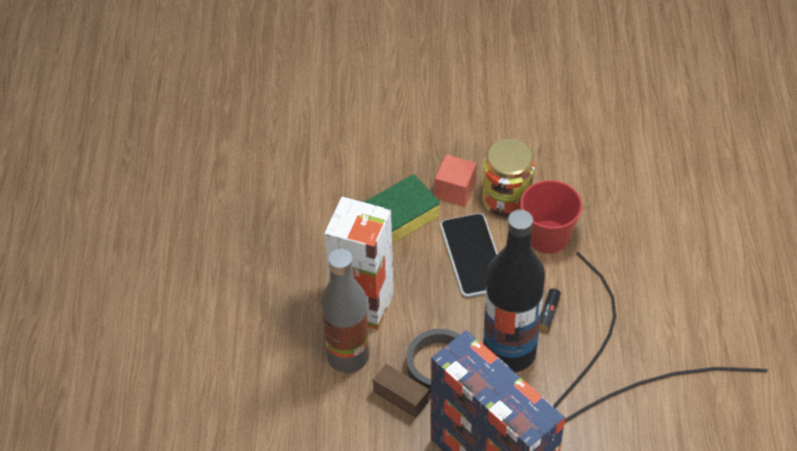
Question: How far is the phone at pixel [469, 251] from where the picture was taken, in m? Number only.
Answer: 2.16

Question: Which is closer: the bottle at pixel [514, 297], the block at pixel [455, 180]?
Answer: bottle

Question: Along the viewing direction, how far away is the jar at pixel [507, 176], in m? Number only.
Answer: 2.13

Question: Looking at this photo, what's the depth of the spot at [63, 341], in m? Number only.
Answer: 2.09

